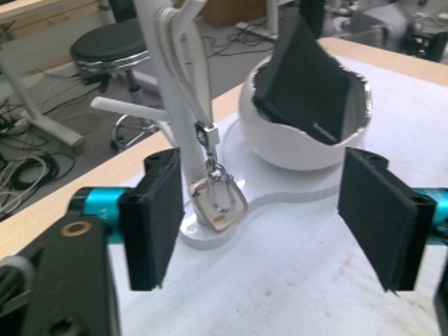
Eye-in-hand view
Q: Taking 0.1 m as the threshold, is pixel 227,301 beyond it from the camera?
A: Yes.
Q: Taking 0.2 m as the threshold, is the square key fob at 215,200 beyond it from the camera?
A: Yes.
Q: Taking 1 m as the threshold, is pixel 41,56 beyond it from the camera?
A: Yes.
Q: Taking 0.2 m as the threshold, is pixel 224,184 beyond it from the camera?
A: Yes.
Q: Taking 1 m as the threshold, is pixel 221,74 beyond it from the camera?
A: Yes.
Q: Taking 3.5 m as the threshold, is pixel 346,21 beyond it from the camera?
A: No.
